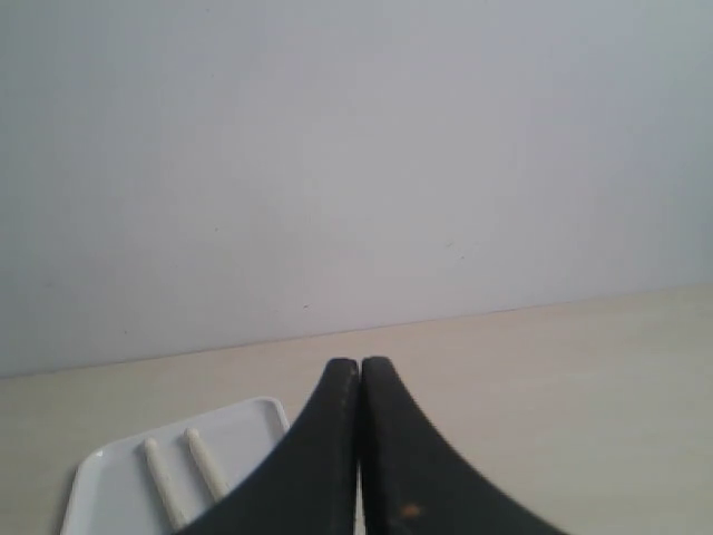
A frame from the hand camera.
What's the distance from my viewpoint to the point at column 476, row 205? Answer: 66.5 cm
What's the distance from my viewpoint to the point at column 387, row 104? Answer: 62.4 cm
What's the distance from my viewpoint to the point at column 499, row 473? Answer: 43.7 cm
What's the distance from my viewpoint to the point at column 616, row 362? Answer: 56.4 cm
What's the distance from my viewpoint to the point at column 643, row 433? Answer: 45.8 cm
What's the distance from my viewpoint to the point at column 417, row 212? Answer: 66.8 cm
Does the point at column 655, row 233 sit beyond the 100 cm mark from the camera? (yes/no) Answer: No
